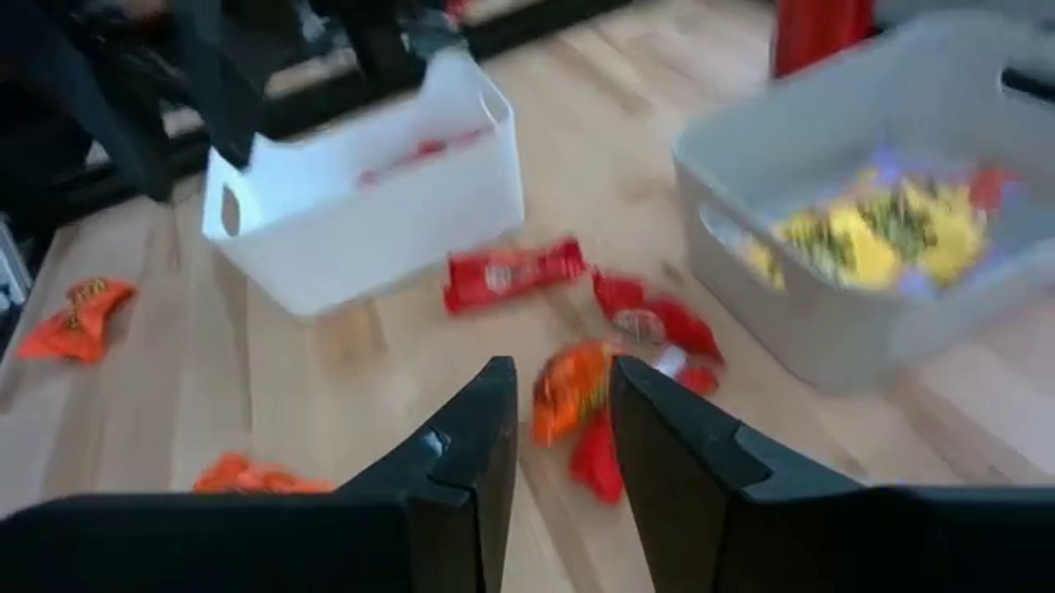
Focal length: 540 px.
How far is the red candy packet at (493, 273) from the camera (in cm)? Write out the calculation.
True span ≈ 8.5 cm
Edges: (445, 287), (580, 251)
Apparent span = √((580 - 445)² + (287 - 251)²) = 140 px
Depth = focal length × true span / apparent span = 540 × 8.5 / 140 = 32.8 cm
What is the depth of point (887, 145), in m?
0.338
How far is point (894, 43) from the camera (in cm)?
29.5
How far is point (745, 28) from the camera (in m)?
0.503
